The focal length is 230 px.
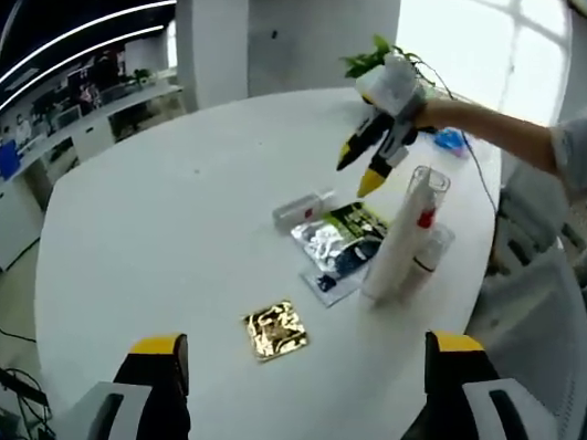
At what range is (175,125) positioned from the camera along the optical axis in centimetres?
79.8

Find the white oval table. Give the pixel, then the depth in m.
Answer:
(166, 218), 0.388 m

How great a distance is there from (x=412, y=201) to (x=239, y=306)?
0.23 m

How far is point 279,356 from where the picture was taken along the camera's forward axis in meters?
0.22

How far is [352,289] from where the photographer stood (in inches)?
11.39

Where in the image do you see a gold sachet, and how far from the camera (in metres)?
(276,331), 0.247 metres

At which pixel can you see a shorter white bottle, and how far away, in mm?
[431, 253], 206 mm

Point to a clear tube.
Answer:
[299,207]

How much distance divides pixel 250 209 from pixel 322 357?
0.27 meters

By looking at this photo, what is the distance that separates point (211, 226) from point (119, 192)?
310 mm

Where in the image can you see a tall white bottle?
(398,249)

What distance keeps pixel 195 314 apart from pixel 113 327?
0.13 meters

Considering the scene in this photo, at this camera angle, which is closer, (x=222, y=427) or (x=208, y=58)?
(x=222, y=427)

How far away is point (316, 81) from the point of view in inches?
94.91

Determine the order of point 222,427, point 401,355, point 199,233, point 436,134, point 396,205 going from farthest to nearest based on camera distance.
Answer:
point 436,134
point 396,205
point 199,233
point 401,355
point 222,427

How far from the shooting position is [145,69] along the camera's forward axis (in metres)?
3.39

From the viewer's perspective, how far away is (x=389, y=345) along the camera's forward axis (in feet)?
0.76

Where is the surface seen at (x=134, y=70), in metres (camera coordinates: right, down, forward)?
(-3.317, -3.197, 3.285)

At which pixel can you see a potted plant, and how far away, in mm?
(376, 58), 774 mm

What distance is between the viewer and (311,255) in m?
0.33

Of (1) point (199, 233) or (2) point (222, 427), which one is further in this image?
(1) point (199, 233)

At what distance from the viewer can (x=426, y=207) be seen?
0.668 ft

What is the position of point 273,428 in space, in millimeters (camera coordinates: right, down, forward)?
(-22, 204, 162)
